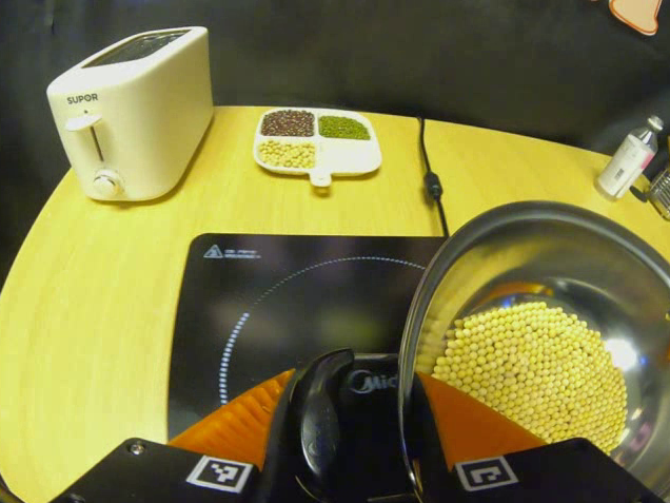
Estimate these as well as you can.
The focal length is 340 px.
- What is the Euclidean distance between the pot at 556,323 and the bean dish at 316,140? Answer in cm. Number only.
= 34.6
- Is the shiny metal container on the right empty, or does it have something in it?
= It has a lot of small, round yellow beans in it.
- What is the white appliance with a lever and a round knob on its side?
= It is a toaster.
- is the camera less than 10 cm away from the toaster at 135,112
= nope
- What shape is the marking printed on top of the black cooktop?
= A circular arc
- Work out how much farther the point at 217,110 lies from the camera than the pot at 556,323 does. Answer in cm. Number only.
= 24.1
